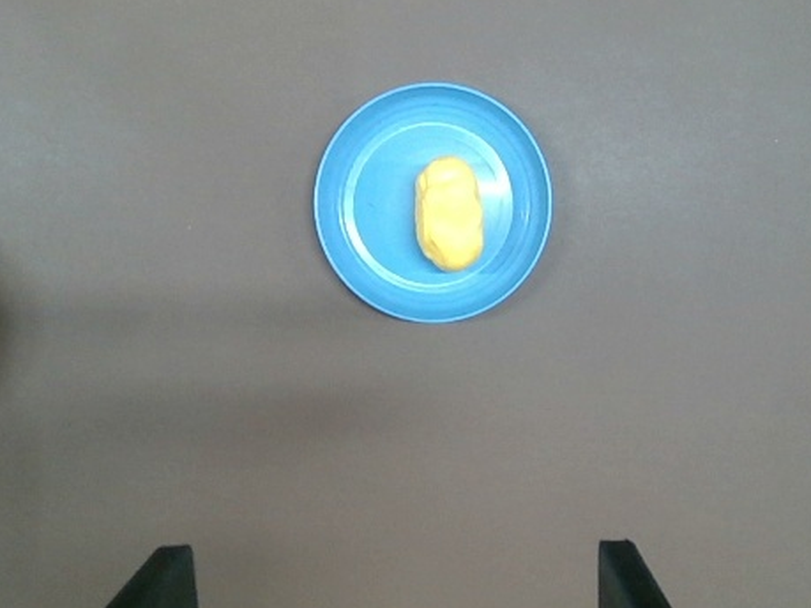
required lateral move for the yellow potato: right
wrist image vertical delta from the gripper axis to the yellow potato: 0.097 m up
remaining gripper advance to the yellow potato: 0.385 m
